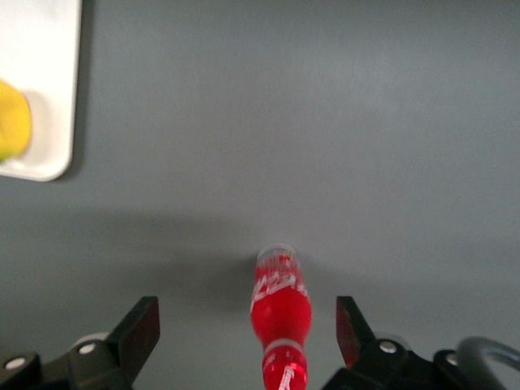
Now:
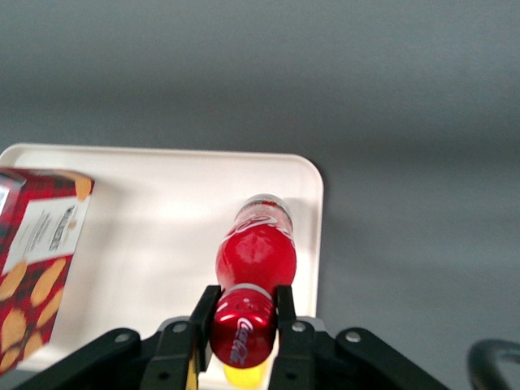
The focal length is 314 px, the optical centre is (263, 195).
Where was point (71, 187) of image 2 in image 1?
out of view
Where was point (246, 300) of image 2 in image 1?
moved
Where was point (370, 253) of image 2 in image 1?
[133, 39]
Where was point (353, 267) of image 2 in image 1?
[117, 53]
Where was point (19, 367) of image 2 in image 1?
out of view
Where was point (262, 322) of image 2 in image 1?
moved
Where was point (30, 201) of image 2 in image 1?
out of view
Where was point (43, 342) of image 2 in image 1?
out of view
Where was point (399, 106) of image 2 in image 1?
out of view
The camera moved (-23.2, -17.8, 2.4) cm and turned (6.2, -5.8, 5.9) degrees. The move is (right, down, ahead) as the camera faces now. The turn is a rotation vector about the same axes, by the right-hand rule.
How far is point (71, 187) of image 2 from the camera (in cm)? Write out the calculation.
Match in image 1: out of view, so can't triangulate
Depth by eye ≈ 32.3 cm
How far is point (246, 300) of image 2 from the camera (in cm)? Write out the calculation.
Match in image 1: it moved, so can't triangulate
Depth by eye ≈ 12.4 cm
